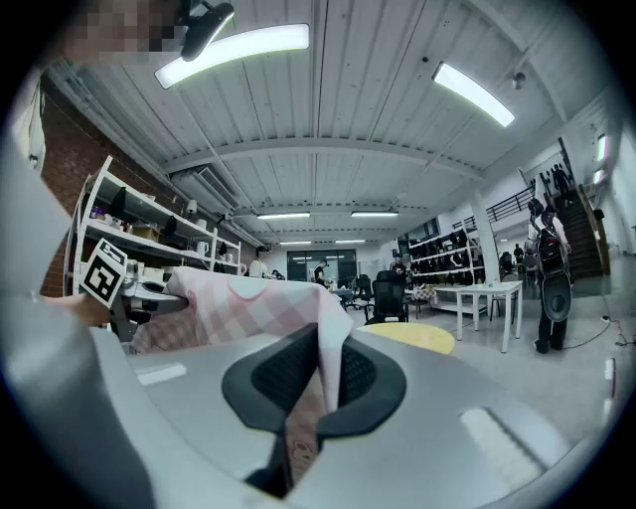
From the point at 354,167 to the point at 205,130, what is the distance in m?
2.239

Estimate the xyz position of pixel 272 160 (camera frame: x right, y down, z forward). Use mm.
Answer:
(-734, -1407, 2039)

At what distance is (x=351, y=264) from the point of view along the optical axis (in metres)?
5.315

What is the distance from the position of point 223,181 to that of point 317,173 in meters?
1.729

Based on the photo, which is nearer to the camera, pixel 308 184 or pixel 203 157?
pixel 203 157

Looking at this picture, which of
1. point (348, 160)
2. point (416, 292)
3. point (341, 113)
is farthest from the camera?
point (416, 292)

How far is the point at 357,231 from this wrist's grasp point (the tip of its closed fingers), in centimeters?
506.1

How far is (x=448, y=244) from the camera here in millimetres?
2741

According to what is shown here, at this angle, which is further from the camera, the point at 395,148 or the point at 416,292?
the point at 416,292

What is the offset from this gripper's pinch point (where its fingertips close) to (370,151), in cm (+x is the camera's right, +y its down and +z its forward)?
(66.2, -138.3, 160.9)

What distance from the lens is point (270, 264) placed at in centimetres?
522.9

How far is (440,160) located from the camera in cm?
179.3

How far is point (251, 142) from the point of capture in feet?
5.240

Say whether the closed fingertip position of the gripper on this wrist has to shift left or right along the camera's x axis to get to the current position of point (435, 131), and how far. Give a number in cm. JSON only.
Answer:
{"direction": "right", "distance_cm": 157.6}

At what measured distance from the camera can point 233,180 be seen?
2134 millimetres

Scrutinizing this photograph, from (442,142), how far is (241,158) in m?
3.030

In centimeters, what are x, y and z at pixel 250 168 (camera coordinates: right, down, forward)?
(-114.0, -137.0, 214.3)

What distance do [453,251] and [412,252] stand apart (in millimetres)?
1426

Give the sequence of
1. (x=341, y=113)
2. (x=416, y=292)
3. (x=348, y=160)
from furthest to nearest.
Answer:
(x=416, y=292) → (x=348, y=160) → (x=341, y=113)

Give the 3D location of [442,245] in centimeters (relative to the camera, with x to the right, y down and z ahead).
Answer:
(277.0, -16.1, 285.8)

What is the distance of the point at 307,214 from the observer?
3205 millimetres

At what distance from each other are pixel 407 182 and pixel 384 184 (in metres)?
0.490

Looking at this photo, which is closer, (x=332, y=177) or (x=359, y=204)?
(x=332, y=177)

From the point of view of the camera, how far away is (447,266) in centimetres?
271.8

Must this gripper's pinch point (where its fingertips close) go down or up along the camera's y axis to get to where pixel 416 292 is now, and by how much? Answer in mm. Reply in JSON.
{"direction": "down", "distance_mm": 841}

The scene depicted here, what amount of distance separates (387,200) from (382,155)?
5.722ft

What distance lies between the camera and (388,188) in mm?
2838
